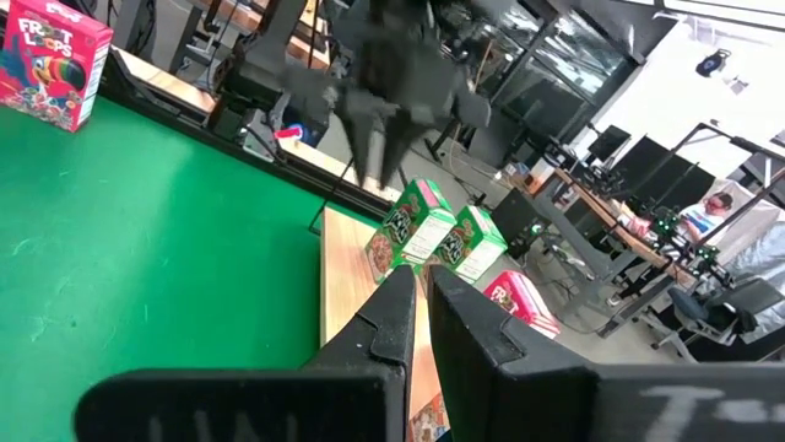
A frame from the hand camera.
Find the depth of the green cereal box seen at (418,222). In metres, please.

0.464 m

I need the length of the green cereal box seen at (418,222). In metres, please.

0.135 m

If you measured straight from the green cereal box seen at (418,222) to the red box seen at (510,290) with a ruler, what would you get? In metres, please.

0.125 m

